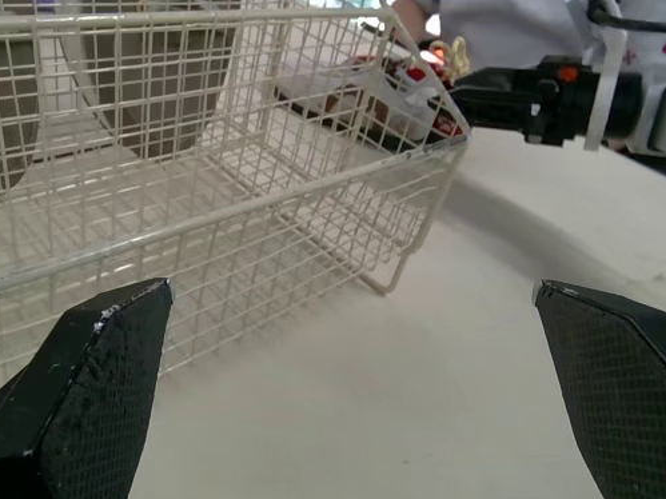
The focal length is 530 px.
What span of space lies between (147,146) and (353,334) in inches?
6.33

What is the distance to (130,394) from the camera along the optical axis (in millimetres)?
76

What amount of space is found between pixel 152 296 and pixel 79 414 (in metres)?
0.029

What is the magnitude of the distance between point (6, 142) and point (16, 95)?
3.3 centimetres

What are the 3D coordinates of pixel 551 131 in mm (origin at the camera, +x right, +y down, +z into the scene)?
(151, -82, 370)

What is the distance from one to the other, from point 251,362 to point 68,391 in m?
0.198

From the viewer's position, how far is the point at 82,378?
2.44 inches

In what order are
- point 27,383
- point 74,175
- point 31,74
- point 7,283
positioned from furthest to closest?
point 74,175
point 31,74
point 7,283
point 27,383

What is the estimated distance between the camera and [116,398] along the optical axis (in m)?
0.071

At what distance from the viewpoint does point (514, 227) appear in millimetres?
434

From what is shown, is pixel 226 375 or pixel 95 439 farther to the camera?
pixel 226 375

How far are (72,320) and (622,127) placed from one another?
37.1 centimetres

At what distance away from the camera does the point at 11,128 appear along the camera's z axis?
0.244 meters

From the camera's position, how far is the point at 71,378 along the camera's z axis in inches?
2.39

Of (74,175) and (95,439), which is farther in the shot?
(74,175)

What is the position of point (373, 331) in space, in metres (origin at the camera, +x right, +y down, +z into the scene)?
(0.022, 0.046, 0.294)

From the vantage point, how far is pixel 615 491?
7.7 centimetres

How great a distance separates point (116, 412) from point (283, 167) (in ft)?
1.027

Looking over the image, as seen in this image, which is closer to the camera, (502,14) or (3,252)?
(3,252)

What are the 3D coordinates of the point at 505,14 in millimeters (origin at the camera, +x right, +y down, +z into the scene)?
(272, -373, 841)

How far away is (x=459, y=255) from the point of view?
37.8cm

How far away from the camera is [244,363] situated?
251mm

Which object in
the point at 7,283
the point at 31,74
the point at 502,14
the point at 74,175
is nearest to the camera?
the point at 7,283
